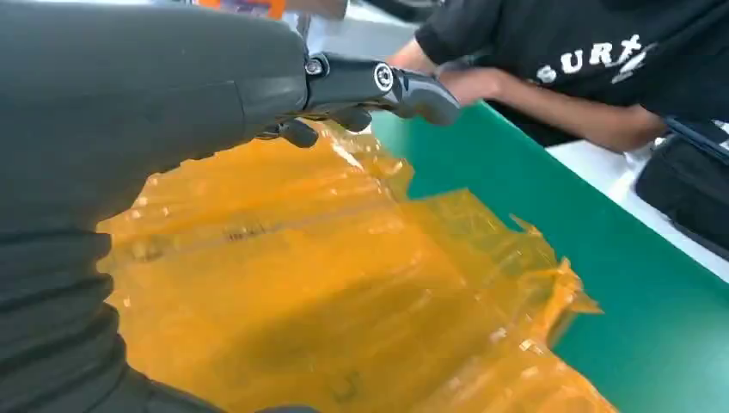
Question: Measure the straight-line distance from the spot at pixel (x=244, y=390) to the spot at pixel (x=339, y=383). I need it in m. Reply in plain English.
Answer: Around 0.052 m, point to point.

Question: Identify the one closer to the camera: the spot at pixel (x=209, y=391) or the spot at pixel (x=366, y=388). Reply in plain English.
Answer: The spot at pixel (x=209, y=391) is closer.

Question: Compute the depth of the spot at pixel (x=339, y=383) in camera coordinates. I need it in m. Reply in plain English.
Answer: About 0.207 m from the camera.

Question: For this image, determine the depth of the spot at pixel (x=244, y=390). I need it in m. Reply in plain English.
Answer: About 0.187 m.

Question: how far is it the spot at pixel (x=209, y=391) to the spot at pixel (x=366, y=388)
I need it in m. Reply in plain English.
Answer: It's about 0.084 m.

